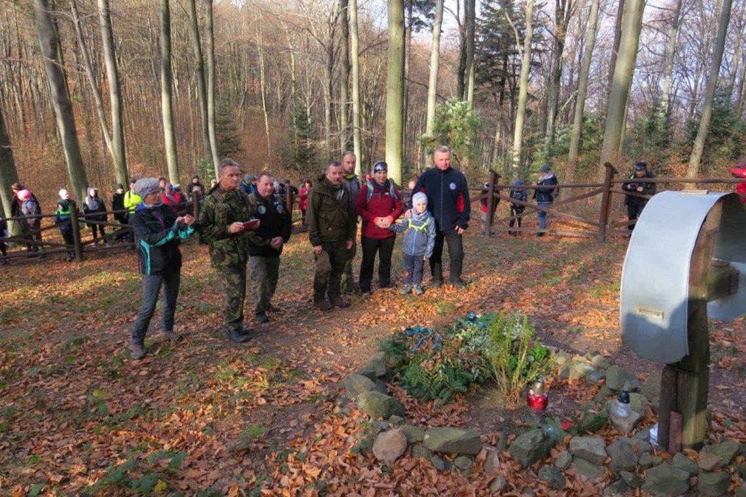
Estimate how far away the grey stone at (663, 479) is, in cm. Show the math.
Endpoints: (644, 480), (690, 480)
Physical span ≈ 25.1 cm
Span in the image = 690 - 644 = 46 px
Focal length ≈ 430 px
Distance from the camera = focal length · physical span / span in the image = 430 · 25.1 / 46 = 234.6 cm
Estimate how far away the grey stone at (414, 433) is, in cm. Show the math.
Endpoints: (403, 431), (425, 431)
Physical span ≈ 14.9 cm
Span in the image = 425 - 403 = 22 px
Distance from the camera = focal length · physical span / span in the image = 430 · 14.9 / 22 = 291.2 cm
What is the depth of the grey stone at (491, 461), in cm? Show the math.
Endpoints: (491, 449), (491, 474)
Physical span ≈ 15.6 cm
Span in the image = 474 - 449 = 25 px
Distance from the camera = focal length · physical span / span in the image = 430 · 15.6 / 25 = 268.3 cm
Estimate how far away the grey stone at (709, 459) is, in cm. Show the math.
Endpoints: (697, 460), (724, 460)
Physical span ≈ 15.1 cm
Span in the image = 724 - 697 = 27 px
Distance from the camera = focal length · physical span / span in the image = 430 · 15.1 / 27 = 240.5 cm
